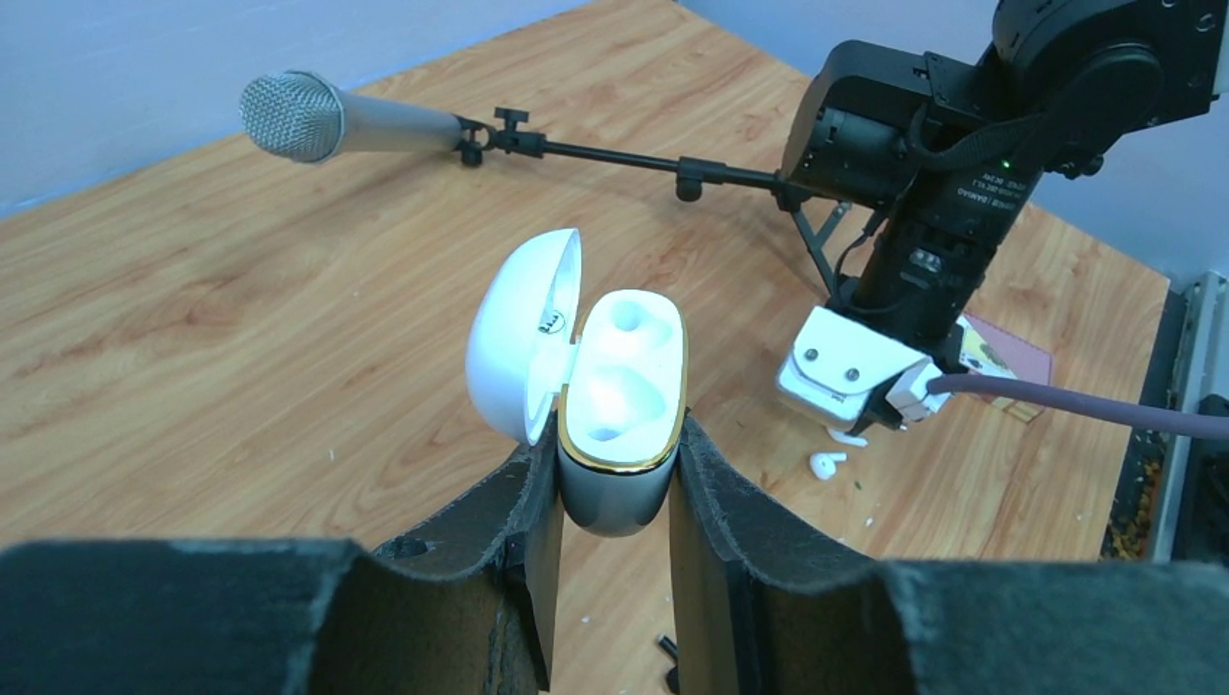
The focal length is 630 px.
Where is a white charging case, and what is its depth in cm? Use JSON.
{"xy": [616, 372], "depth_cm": 11.9}
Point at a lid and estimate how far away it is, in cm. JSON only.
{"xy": [518, 355], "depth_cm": 10.2}
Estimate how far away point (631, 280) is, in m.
0.50
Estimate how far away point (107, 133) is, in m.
0.44
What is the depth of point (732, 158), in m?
0.62
